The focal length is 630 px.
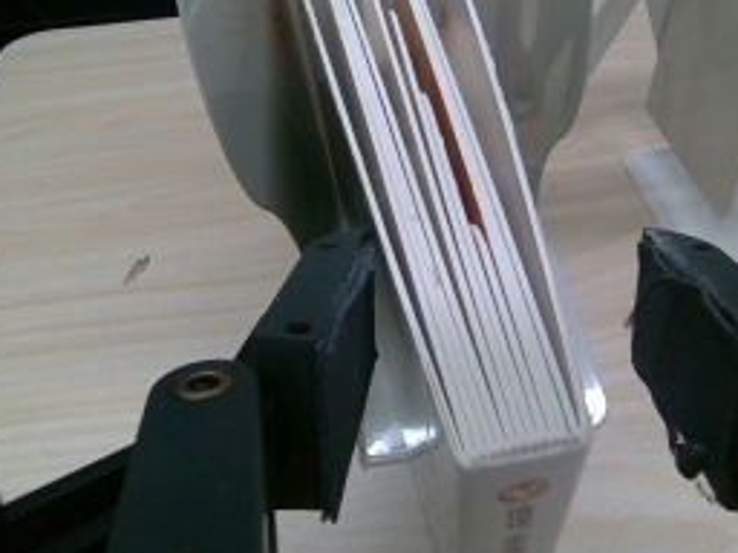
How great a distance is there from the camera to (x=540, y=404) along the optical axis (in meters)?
0.07

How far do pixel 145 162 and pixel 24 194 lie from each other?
5.4 centimetres

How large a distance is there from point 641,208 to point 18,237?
0.27 m

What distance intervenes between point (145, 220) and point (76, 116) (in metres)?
0.10

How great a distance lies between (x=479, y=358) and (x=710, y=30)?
0.665 ft

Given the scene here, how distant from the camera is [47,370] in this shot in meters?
0.24

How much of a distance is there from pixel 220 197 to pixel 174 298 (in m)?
0.06

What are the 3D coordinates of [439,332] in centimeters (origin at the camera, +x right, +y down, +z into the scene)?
(0.9, 0.7, 7.9)

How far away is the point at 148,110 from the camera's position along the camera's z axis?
34.6 cm

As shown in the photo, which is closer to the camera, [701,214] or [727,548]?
[727,548]

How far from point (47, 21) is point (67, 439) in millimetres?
1248

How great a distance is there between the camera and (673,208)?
0.847 ft

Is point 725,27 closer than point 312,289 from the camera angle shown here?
No

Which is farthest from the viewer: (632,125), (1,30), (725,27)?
(1,30)

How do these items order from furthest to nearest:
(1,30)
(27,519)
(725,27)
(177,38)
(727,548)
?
(1,30) → (177,38) → (725,27) → (727,548) → (27,519)

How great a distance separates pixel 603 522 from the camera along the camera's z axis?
18.2cm

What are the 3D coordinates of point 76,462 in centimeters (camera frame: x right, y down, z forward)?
(-9.3, 6.0, 21.9)

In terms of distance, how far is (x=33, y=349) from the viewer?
0.25m

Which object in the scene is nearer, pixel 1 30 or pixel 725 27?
pixel 725 27

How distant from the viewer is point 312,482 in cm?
7.8

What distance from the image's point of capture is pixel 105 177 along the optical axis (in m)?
0.31

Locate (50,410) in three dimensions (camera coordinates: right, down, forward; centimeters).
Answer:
(-10.8, 4.6, 23.4)

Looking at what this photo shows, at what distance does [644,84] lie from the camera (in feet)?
1.04
